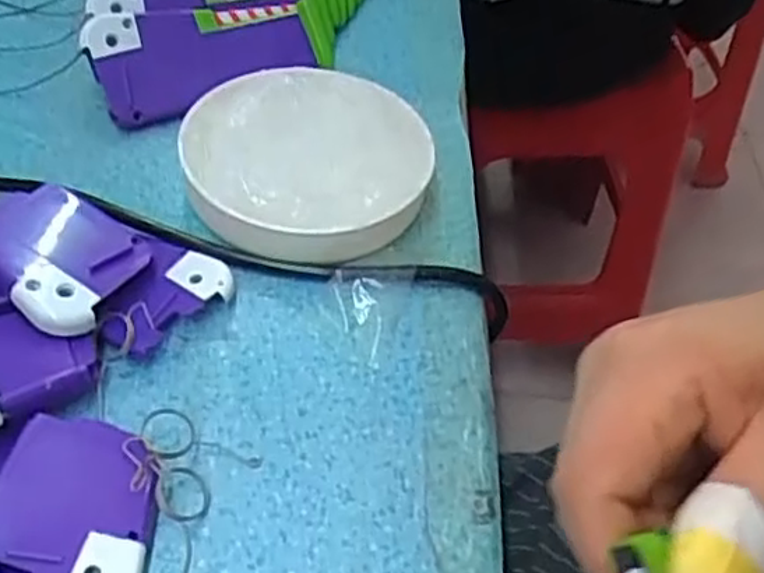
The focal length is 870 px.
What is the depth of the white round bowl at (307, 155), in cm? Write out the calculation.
Edge pixels: (179, 165), (436, 165)
True span ≈ 11.0 cm
Span in the image = 436 - 179 = 257 px
Distance from the camera = focal length × true span / span in the image = 870 × 11.0 / 257 = 37.2 cm
